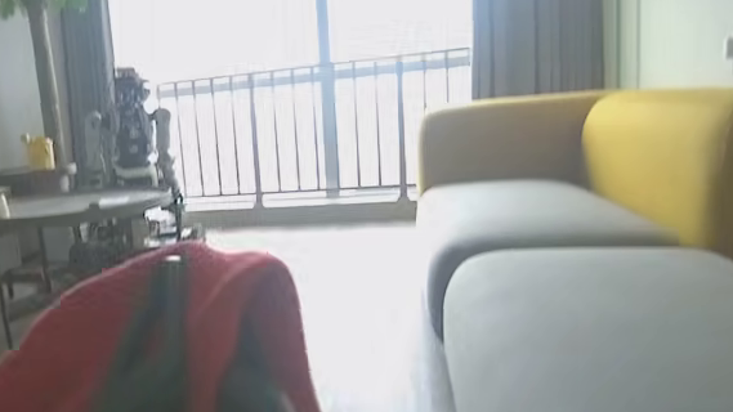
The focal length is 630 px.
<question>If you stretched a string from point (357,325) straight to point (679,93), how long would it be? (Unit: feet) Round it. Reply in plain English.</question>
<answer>They're about 4 feet apart.</answer>
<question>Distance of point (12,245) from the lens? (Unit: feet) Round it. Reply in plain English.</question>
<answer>8 feet.</answer>
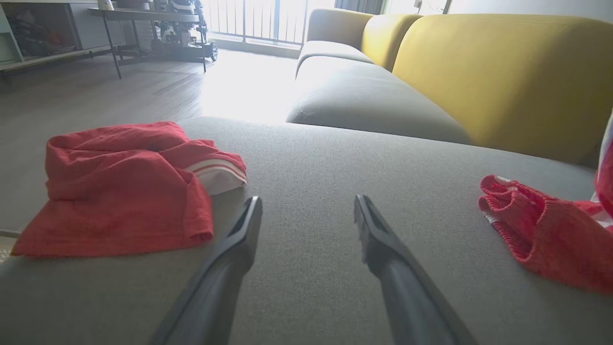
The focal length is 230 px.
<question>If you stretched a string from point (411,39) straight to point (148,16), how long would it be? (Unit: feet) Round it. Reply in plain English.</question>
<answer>They're about 6 feet apart.</answer>
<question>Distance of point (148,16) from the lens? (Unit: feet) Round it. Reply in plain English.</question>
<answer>5 feet.</answer>
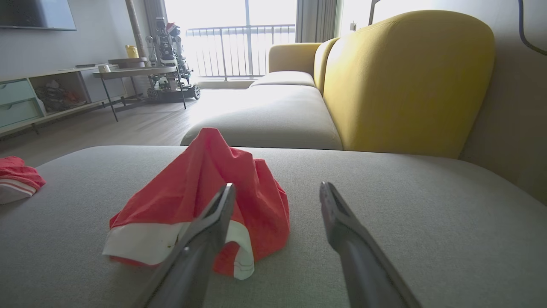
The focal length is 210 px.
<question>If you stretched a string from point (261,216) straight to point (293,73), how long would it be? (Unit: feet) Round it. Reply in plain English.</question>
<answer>They're about 8 feet apart.</answer>
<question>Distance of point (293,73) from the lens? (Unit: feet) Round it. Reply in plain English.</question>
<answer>8 feet.</answer>
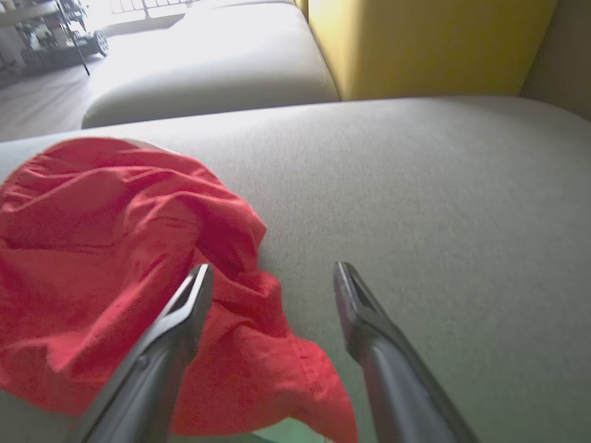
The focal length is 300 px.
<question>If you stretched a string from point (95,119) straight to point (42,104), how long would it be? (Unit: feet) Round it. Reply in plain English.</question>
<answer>They're about 5 feet apart.</answer>
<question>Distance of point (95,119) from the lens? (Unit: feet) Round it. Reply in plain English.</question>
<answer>2 feet.</answer>
